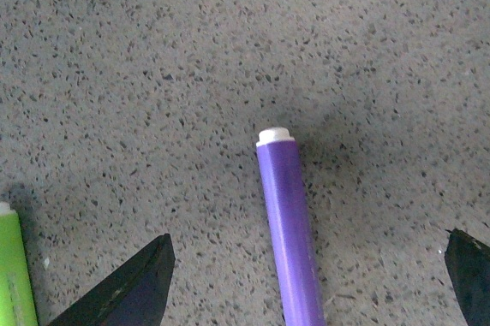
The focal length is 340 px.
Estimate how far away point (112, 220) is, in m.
0.147
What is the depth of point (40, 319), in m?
0.145
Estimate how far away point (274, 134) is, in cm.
13.4
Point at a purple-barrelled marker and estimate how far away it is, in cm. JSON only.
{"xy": [277, 146], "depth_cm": 13.3}
